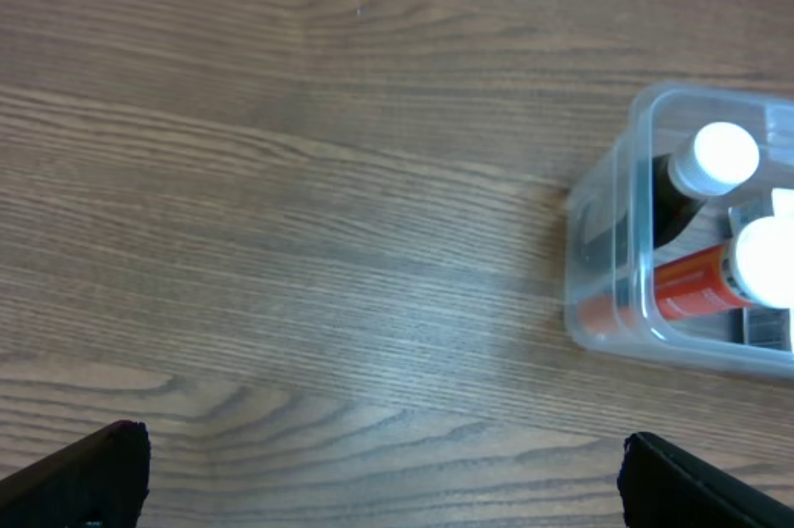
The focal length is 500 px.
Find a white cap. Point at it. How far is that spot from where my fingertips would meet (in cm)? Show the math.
Where the fingertips would meet: at (379, 451), depth ≈ 9.5 cm
White cap: at (715, 159), depth ≈ 21.3 cm
Ahead = object depth − fingertip depth = 21.3 − 9.5 = 11.8 cm
Right of the fingertips ≈ 14.5 cm
Down from the fingertips ≈ -8.4 cm
Distance = √(ahead² + right² + down²) = √(11.8² + 14.5² + (-8.4)²) = 20.5 cm
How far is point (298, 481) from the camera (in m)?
0.27
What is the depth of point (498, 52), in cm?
35.1
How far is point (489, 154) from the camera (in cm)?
33.2
